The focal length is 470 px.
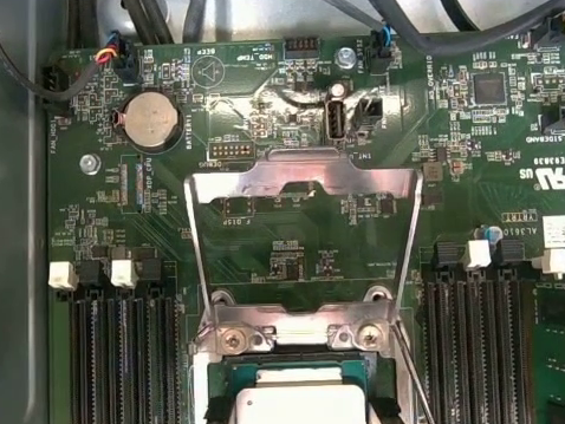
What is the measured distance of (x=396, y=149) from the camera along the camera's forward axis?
0.561 feet

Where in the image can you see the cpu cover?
(307, 169)

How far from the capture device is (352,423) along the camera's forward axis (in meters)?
0.15

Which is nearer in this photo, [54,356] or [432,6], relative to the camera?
[54,356]

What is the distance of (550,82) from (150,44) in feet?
0.49

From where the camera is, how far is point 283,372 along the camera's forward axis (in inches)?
6.16

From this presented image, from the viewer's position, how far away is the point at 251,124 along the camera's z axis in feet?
0.56

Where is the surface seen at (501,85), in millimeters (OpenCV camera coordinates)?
(80, -46, 173)

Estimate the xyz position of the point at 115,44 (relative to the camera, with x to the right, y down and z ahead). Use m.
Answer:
(-0.056, -0.056, 0.157)

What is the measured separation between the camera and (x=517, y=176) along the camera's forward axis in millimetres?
169

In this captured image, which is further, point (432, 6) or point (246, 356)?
point (432, 6)

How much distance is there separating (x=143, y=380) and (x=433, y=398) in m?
0.10

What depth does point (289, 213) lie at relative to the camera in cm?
16.8

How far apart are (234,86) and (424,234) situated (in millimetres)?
87

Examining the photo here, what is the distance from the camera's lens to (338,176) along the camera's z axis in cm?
16.6

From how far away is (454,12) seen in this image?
18.0 centimetres

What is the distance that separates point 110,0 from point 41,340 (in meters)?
0.14
